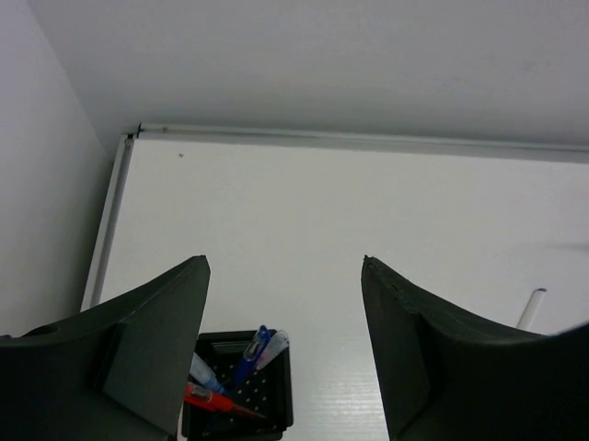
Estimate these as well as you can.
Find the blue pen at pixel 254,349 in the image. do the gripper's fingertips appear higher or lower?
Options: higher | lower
higher
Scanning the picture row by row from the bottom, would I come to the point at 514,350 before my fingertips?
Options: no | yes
yes
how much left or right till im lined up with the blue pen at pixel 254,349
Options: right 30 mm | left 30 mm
left 30 mm
